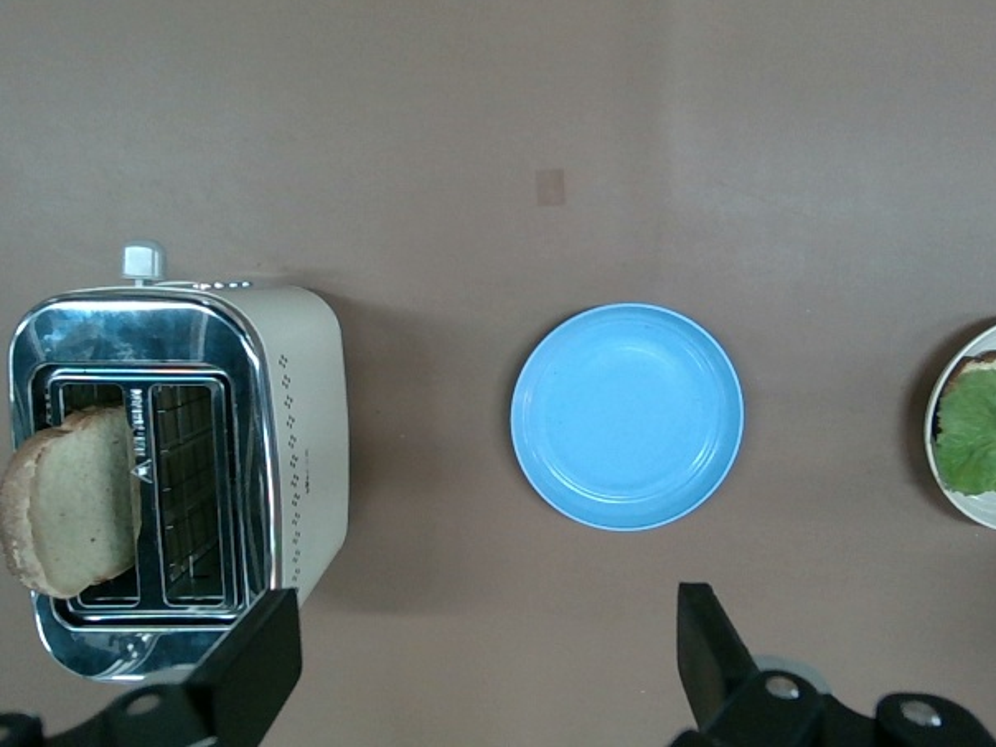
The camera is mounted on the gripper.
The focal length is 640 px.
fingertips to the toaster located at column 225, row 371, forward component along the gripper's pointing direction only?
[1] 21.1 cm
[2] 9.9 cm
[1] 21.1 cm
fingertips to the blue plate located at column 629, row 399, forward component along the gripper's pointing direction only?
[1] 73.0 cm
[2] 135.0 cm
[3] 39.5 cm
[3] 39.5 cm
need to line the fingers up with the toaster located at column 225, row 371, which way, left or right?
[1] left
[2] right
[1] left
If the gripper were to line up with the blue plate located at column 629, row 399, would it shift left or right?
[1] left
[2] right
[2] right
